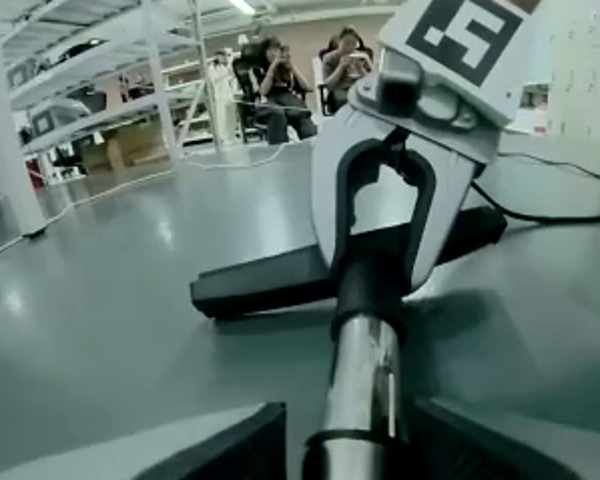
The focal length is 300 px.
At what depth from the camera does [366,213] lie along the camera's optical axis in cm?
45.5

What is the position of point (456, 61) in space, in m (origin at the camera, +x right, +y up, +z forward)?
(0.095, 0.115, 0.162)

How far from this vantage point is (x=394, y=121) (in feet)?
0.658

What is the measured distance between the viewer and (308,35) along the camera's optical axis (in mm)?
5964

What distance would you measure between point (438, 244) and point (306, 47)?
23.538 feet

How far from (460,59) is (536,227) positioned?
29.5cm

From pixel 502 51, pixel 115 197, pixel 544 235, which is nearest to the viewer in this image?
pixel 502 51

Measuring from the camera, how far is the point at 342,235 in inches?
8.31

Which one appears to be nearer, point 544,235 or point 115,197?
point 544,235

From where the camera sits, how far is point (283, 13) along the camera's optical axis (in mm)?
5803

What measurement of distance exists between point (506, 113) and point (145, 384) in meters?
0.310

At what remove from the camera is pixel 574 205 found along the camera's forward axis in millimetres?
389

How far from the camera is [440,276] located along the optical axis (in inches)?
10.94

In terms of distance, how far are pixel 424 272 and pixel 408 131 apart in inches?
3.93

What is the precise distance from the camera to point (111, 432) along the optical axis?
167 millimetres

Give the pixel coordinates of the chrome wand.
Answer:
(366, 350)

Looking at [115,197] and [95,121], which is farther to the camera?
[95,121]

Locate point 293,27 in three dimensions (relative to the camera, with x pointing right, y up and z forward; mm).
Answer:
(-228, 4646, 5961)
